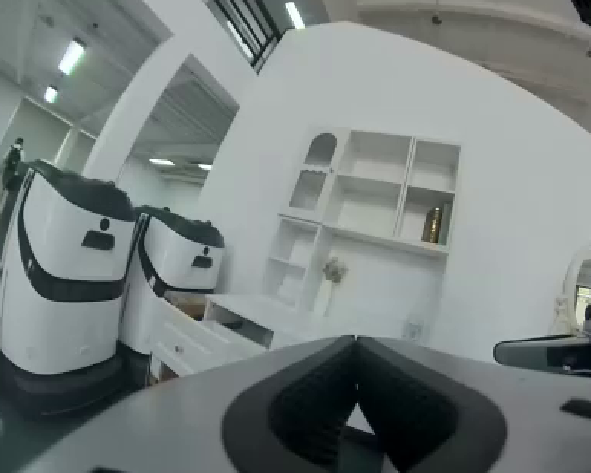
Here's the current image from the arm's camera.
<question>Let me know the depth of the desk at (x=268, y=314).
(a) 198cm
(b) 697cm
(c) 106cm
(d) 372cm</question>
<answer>(c) 106cm</answer>
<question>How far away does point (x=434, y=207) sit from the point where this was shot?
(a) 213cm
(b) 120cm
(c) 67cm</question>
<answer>(b) 120cm</answer>
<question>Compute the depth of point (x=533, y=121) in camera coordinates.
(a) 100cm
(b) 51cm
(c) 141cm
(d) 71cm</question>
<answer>(a) 100cm</answer>
